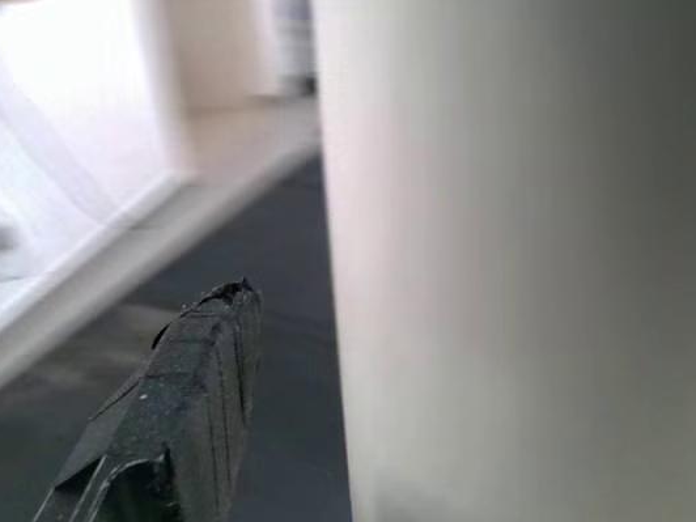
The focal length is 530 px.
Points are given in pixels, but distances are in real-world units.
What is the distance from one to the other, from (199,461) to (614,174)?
58 mm

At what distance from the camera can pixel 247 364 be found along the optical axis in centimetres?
9.0

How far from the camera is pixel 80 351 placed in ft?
1.072

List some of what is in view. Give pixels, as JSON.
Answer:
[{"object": "leg", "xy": [544, 251]}]

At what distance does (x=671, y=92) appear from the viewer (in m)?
0.036

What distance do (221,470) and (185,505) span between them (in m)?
0.011

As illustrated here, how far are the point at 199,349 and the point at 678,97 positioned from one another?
65 mm

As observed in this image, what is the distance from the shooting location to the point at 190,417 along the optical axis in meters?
0.067

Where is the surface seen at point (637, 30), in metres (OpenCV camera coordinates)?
(0.019, -0.015, 0.035)

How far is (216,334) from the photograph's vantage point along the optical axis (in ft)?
0.266

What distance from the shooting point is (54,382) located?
11.96 inches

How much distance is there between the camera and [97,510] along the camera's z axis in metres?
0.058

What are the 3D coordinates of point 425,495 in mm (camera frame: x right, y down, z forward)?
(10, 29, 66)

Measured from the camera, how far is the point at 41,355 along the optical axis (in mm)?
325
